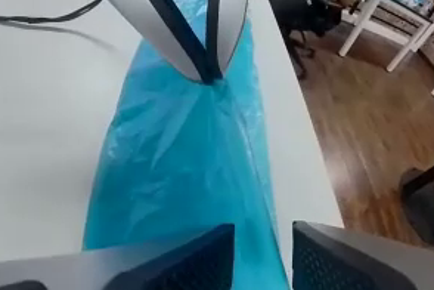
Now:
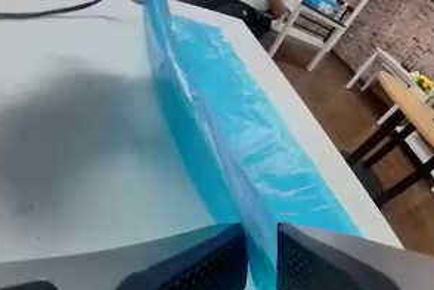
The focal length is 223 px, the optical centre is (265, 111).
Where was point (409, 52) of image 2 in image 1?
out of view
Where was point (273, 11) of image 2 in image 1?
[342, 0]
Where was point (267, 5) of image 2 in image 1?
out of view
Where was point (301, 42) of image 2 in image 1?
[382, 38]
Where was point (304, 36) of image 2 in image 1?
[385, 31]
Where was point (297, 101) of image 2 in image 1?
[295, 102]
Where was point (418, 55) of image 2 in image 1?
out of view
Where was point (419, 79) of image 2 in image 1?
out of view
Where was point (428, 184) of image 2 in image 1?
out of view
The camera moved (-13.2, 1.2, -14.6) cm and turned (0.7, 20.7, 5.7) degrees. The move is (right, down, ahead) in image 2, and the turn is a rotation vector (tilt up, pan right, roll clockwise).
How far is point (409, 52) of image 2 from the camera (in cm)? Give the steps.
Same point in image 1: out of view, so can't triangulate
Depth ≈ 317.3 cm
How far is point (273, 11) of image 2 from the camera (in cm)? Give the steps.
Same point in image 1: (342, 0)
Lens distortion: too large to triangulate
Depth ≈ 149.2 cm
